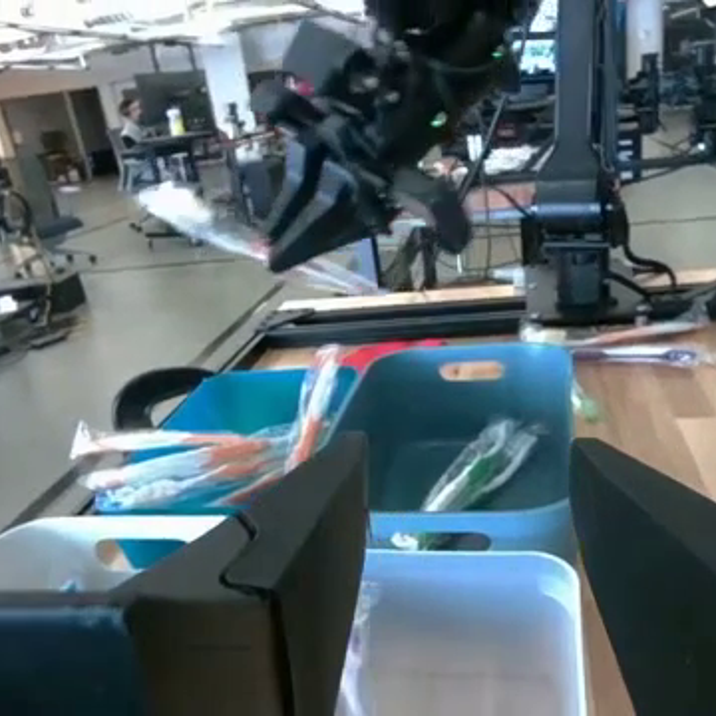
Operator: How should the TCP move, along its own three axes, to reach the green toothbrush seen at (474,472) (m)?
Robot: You'd move 0.028 m right, 0.156 m down and 0.276 m forward.
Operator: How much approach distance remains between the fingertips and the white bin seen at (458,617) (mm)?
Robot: About 145 mm along the axis.
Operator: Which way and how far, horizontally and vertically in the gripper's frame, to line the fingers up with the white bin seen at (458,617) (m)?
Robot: To line the gripper up with the white bin seen at (458,617) in its own frame, it should move 0.010 m right and 0.158 m down.
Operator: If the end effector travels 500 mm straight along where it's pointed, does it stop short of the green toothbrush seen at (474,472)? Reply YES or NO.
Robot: NO
